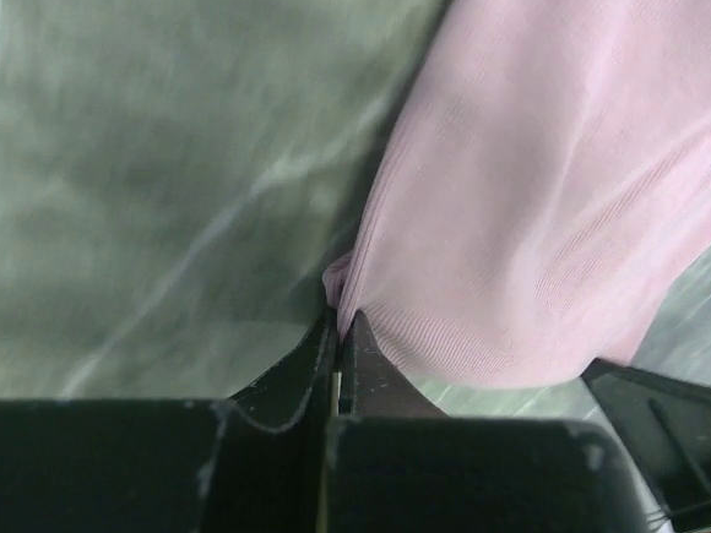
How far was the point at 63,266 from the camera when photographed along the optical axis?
0.107m

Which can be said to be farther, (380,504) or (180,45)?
(180,45)

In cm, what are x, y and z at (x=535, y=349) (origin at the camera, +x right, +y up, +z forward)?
(8.1, -3.7, 21.4)

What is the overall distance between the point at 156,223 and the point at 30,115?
0.105 feet

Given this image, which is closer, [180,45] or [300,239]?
[180,45]

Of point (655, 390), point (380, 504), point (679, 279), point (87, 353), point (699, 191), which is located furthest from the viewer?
point (679, 279)

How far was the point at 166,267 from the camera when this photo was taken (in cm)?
11.9

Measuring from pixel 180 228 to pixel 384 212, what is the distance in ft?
0.183

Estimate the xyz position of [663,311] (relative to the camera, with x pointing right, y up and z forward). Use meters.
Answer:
(0.189, -0.028, 0.288)

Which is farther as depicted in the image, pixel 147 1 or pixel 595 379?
pixel 595 379

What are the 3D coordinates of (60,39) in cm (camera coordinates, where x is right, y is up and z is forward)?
(-5.3, 4.1, 8.6)

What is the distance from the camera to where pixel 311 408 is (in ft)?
0.248

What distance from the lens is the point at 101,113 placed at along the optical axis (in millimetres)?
95

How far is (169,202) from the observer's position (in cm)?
11.1

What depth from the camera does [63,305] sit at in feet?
0.365

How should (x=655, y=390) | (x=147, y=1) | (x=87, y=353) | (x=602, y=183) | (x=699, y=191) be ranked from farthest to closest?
(x=655, y=390) → (x=699, y=191) → (x=602, y=183) → (x=87, y=353) → (x=147, y=1)

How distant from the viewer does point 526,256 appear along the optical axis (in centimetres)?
17.2

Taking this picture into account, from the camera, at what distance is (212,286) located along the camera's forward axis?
128mm

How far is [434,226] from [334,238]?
3.4cm

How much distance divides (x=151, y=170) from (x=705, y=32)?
0.608ft

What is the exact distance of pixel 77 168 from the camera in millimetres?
98

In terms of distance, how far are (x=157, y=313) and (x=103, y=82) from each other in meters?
0.057

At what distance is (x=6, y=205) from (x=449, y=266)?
121mm
